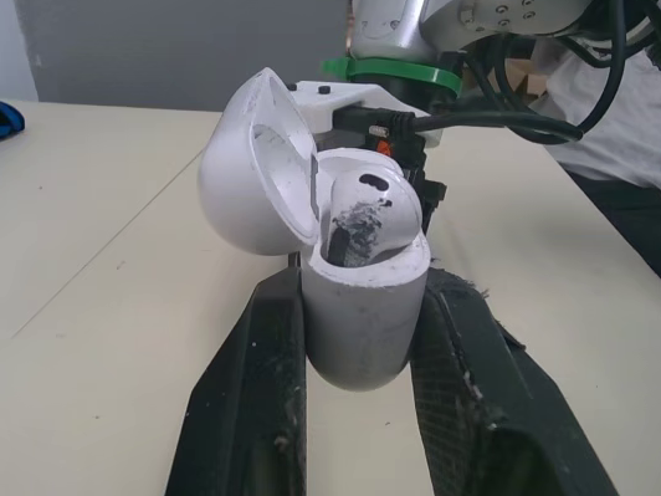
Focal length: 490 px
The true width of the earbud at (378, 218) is 1.4cm.
